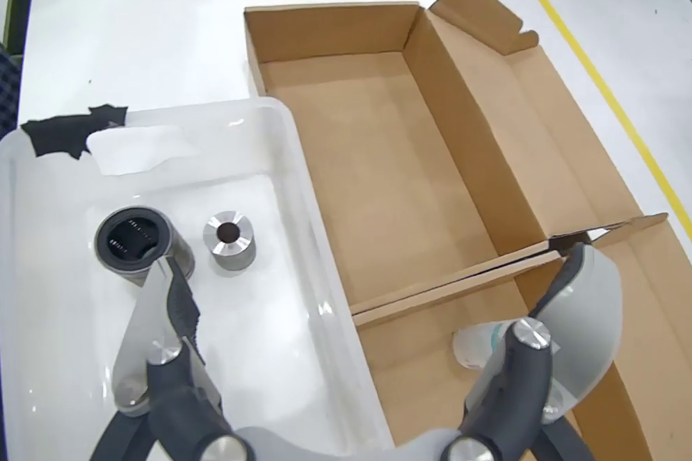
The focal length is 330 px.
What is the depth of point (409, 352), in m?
0.313
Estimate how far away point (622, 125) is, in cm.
158.9
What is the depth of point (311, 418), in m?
0.279
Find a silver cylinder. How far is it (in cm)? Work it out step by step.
Position in the image: (227, 233)
Endpoints: (211, 254), (252, 226)
Apparent size = √((252 − 211)² + (254 − 226)²) = 50 px
Real size ≈ 3.8 cm
Distance from the camera = focal length × real size ÷ apparent size = 330 × 3.8 ÷ 50 = 25.1 cm
